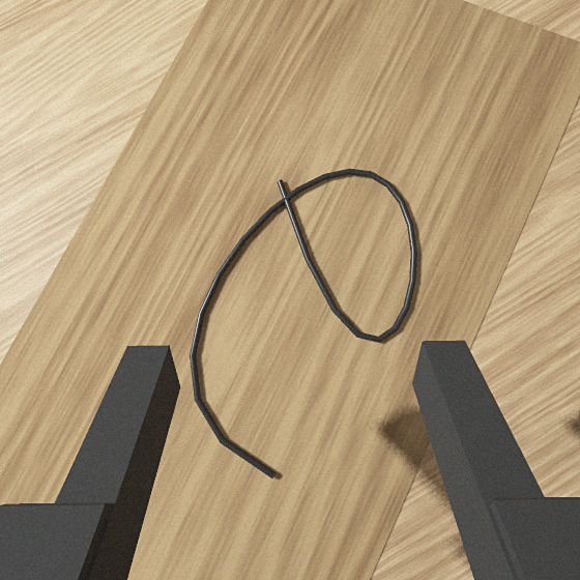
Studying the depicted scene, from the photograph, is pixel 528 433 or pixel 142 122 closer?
pixel 528 433

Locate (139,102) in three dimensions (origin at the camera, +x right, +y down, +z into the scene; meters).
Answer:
(-0.095, -0.119, 0.254)

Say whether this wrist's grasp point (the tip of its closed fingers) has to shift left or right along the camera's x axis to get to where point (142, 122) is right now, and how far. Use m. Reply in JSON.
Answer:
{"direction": "left", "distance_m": 0.094}

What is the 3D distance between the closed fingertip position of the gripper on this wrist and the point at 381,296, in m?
0.101

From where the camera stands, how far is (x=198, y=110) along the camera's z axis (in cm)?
25.0

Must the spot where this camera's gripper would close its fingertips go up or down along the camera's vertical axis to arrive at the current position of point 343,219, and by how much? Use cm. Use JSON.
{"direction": "up", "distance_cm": 6.6}

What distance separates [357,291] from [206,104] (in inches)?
5.87

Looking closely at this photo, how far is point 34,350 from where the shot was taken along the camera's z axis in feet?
0.765

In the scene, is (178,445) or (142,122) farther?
(142,122)

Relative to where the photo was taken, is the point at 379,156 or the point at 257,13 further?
the point at 257,13

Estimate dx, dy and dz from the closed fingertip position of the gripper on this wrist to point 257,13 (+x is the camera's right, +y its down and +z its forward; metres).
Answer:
(-0.023, -0.202, 0.119)

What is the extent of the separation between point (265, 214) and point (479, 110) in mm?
141

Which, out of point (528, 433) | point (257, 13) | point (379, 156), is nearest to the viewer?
point (528, 433)

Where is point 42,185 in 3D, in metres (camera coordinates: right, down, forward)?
(-0.153, -0.065, 0.250)

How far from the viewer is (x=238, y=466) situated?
21.6cm

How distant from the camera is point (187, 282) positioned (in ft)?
0.766

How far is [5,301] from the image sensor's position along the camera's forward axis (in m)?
0.240

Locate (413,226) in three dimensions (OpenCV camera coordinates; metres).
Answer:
(0.071, -0.036, 0.230)

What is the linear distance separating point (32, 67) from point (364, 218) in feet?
0.779

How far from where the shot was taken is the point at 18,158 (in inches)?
9.99

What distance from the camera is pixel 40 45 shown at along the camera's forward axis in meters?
0.266

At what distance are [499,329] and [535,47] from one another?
6.78 inches

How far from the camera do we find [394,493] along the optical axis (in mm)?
209

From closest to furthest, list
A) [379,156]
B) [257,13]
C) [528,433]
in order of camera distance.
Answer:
[528,433] → [379,156] → [257,13]

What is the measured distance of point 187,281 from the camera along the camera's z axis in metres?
0.233

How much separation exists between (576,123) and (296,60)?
0.169 metres
